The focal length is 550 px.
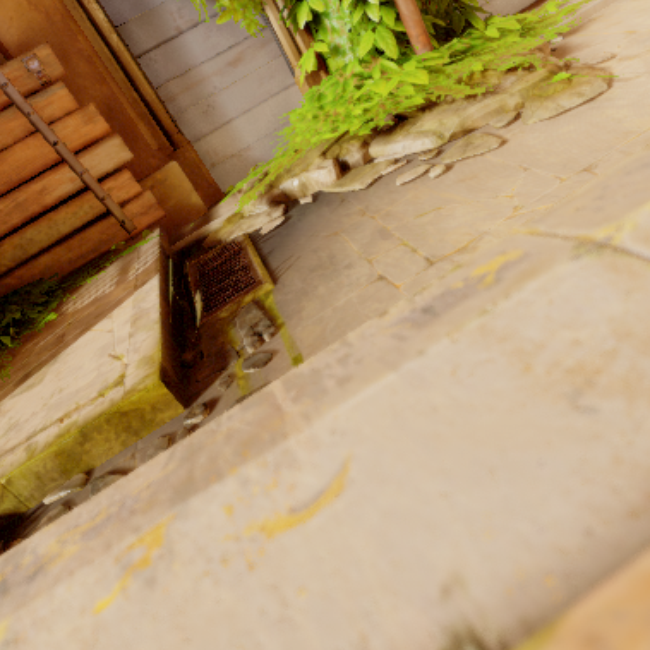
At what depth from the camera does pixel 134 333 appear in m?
3.10

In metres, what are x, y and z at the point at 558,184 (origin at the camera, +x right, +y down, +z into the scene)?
(1.14, -0.69, 2.57)

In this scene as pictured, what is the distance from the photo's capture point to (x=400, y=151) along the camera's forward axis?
385cm

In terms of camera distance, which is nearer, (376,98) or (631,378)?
(631,378)

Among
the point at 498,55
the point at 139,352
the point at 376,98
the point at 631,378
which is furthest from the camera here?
the point at 376,98

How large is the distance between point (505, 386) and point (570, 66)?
4060mm

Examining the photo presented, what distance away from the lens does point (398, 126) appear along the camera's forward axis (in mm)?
4100

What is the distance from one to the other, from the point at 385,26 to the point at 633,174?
4.79 metres

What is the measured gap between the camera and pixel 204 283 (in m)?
3.68

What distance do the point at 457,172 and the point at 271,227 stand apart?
1392 mm

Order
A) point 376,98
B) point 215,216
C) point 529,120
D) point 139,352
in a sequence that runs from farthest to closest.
1. point 215,216
2. point 376,98
3. point 529,120
4. point 139,352

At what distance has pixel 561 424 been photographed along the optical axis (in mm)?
216

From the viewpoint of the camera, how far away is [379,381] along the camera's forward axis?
29 centimetres

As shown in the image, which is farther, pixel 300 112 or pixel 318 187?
pixel 300 112

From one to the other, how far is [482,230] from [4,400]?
2787 mm

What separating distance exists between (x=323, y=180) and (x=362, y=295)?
1636 mm

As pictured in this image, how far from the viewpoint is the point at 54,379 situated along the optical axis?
314cm

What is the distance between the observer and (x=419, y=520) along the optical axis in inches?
8.6

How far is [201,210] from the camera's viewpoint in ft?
16.2

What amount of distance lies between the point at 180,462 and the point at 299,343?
88.1 inches

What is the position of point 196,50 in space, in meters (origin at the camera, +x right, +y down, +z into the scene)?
(-1.13, -2.43, 4.65)

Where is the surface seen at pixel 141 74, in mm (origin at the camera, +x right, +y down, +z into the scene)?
(-1553, -2139, 4517)

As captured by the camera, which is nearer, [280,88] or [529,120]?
[529,120]
